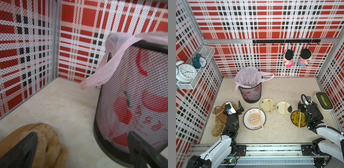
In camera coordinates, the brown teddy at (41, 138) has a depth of 16.7 centimeters.
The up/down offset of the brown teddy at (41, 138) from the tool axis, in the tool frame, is 6.9 centimeters down.
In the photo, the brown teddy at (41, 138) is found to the left of the gripper.
